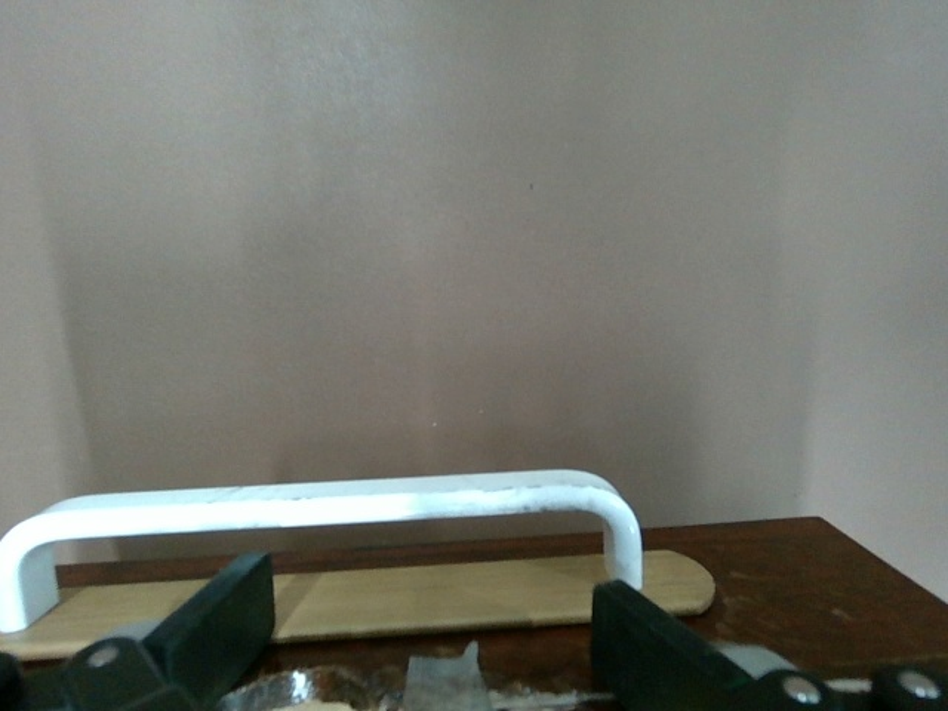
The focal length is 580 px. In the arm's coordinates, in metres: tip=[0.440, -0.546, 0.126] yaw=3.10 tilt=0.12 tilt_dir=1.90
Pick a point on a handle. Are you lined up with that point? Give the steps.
Handle: pixel (319, 508)
Where the gripper would land: (447, 429)
Offset right in the picture ≈ -0.033 m
Offset up in the picture ≈ 0.024 m (as if seen from straight overhead; perspective puts the point's pixel below the landing spot)
Picture right, in the arm's axes = (cos(yaw), sin(yaw)) = (cos(3.10), sin(3.10)) = (-0.999, 0.042)
Picture up, in the arm's axes = (-sin(yaw), cos(yaw)) = (-0.042, -0.999)
Move = offset right * picture right + offset up * picture up = -0.033 * (-0.999, 0.042) + 0.024 * (-0.042, -0.999) = (0.032, -0.025) m
Target = tip + move = (0.440, -0.546) + (0.032, -0.025) = (0.472, -0.571) m
Distance to move = sqrt(0.032^2 + (-0.025)^2) = 0.041 m
Lined up (within 0.02 m)? 0.041 >= 0.02, so no
